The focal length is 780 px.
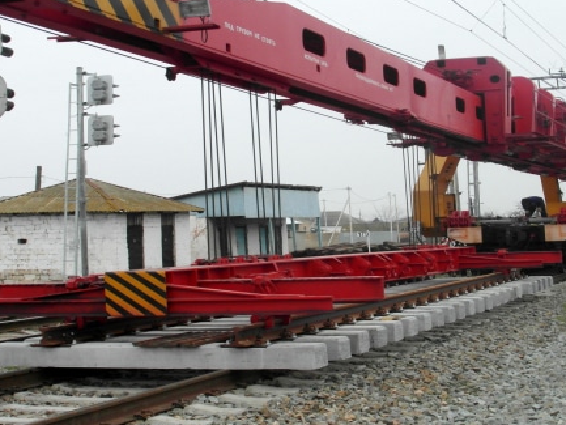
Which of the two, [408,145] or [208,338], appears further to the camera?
[408,145]

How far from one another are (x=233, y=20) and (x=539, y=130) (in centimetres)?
969

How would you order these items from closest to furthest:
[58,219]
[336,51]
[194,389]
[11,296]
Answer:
[194,389]
[11,296]
[336,51]
[58,219]

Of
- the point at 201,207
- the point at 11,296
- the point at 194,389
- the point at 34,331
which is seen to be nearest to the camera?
the point at 194,389

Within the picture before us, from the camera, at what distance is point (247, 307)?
634cm

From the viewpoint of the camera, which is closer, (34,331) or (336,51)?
(336,51)

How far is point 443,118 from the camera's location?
40.0ft

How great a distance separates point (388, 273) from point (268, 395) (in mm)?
4003

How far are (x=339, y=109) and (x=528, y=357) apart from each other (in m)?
3.84

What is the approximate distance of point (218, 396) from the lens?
597 cm

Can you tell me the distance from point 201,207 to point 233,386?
2263 centimetres

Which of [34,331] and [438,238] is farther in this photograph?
[438,238]

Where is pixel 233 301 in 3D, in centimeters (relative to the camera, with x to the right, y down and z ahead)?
(-40, 73, 642)

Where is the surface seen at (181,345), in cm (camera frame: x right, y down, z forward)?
(-84, 109, 646)

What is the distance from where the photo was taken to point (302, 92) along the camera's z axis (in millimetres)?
8773

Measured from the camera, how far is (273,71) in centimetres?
786

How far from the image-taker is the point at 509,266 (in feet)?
43.5

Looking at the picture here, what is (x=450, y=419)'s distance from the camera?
543 cm

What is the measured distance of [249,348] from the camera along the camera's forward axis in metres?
6.25

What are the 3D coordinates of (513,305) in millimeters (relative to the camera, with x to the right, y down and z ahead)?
(3660, 1476, 12327)

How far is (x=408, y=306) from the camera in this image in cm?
956

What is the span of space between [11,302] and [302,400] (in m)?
3.03

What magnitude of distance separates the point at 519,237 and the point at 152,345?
38.2 ft
